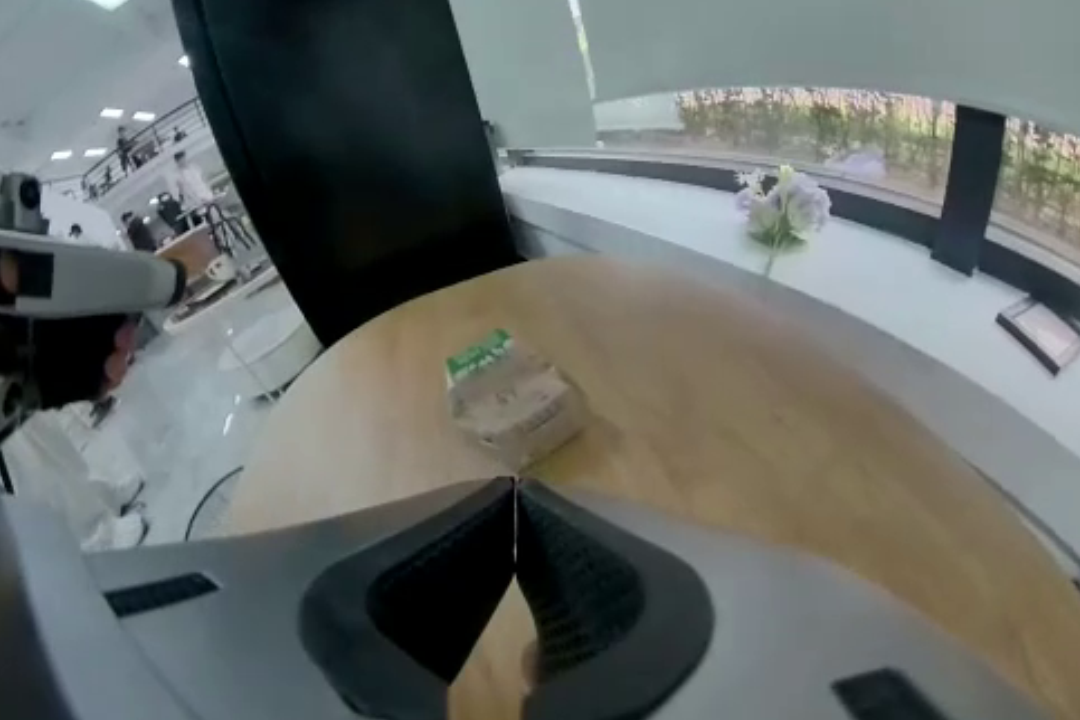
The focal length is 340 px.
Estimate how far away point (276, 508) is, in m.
0.201
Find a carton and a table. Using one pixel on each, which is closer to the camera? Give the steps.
Carton: pixel (508, 390), depth ≈ 22.7 cm
Table: pixel (810, 430), depth ≈ 16.3 cm
Comparison: 16.3 < 22.7
Answer: table
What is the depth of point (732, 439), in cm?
17.8
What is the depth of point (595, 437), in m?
0.207
